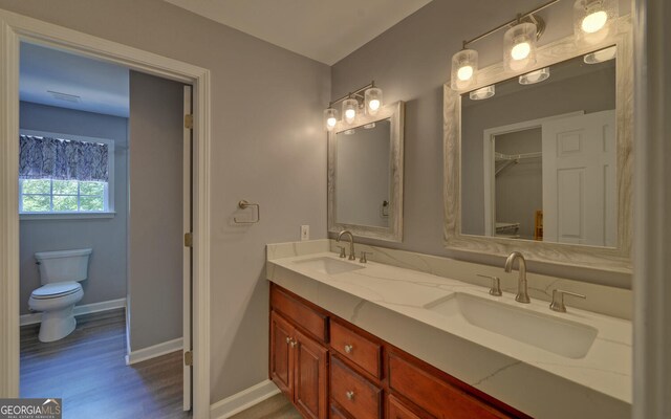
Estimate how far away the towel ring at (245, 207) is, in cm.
184.5
